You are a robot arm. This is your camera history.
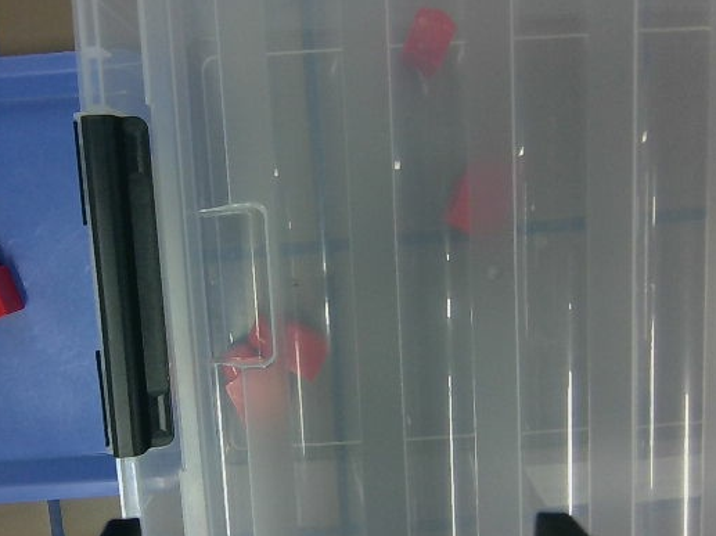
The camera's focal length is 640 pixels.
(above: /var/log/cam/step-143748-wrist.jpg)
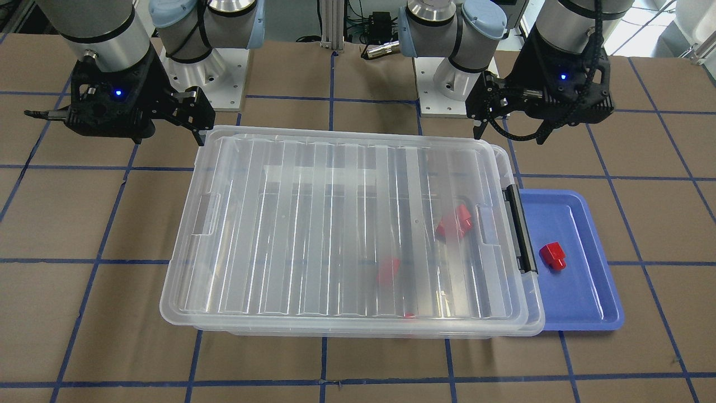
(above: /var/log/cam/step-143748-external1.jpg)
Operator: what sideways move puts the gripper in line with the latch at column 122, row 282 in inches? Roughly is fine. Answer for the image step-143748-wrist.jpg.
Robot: left by 4
